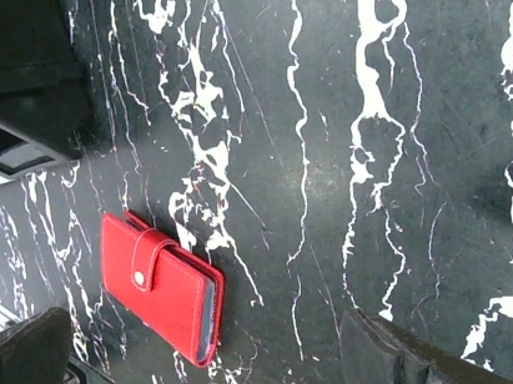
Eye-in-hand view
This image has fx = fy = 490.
The gripper must shift which way to line up with the card holder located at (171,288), left or right?
A: left B: right
=> A
What distance along the pointing axis separates the jaws from the card holder?
A: 48.0 cm B: 10.3 cm C: 22.3 cm D: 4.8 cm
=> B
